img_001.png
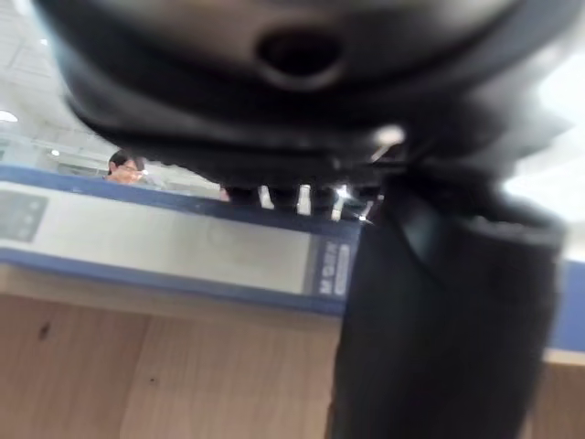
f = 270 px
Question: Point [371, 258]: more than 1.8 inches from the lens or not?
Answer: Yep

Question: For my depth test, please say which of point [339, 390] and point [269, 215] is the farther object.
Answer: Point [269, 215] is the more distant one.

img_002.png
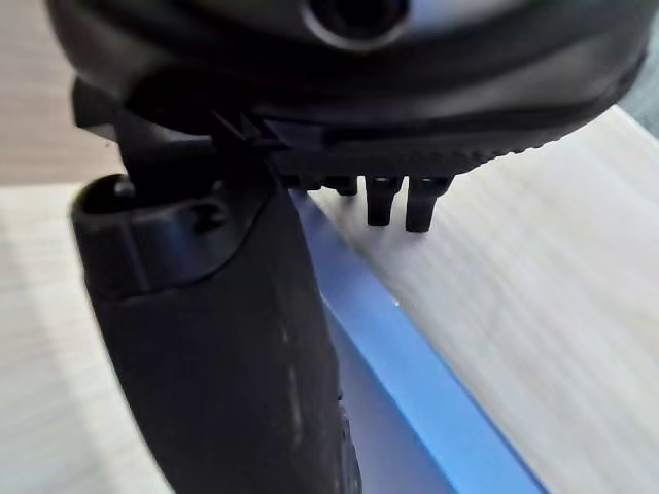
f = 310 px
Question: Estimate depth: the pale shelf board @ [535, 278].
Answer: 5.7 inches.

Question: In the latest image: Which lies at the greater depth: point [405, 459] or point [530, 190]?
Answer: I'd go with point [530, 190].

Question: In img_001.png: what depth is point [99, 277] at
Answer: It's about 3.8 inches away.

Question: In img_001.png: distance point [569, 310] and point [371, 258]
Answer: 4.4 inches

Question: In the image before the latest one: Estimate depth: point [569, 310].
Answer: The depth is 4.5 inches.

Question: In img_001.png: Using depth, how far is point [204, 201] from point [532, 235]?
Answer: About 4.0 inches.

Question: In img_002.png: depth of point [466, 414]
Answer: Approximately 4.6 inches.

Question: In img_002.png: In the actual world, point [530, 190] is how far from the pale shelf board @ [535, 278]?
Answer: ~1.6 inches

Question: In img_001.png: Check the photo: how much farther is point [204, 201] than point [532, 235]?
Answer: Point [204, 201] is 2.4 inches farther back.

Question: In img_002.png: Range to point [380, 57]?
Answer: 1.7 inches from the camera.

